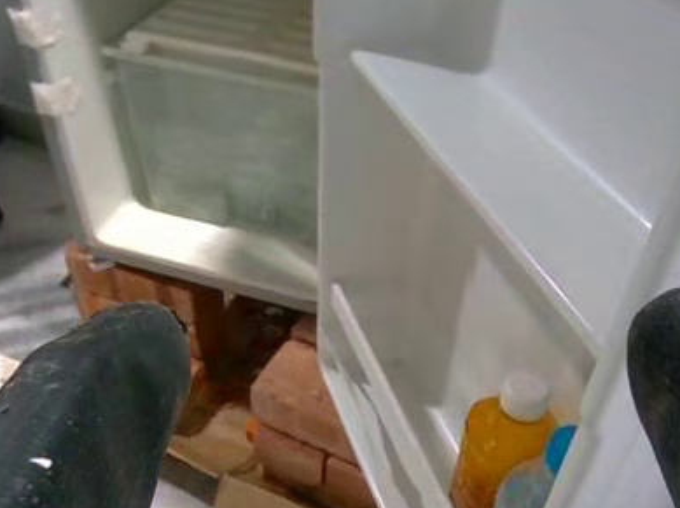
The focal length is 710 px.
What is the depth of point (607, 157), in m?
0.396
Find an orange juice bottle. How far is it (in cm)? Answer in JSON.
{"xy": [507, 428], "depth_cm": 46.8}
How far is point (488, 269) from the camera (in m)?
0.519
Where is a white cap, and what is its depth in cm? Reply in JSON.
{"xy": [523, 397], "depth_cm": 46.4}
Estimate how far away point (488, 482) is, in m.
0.475
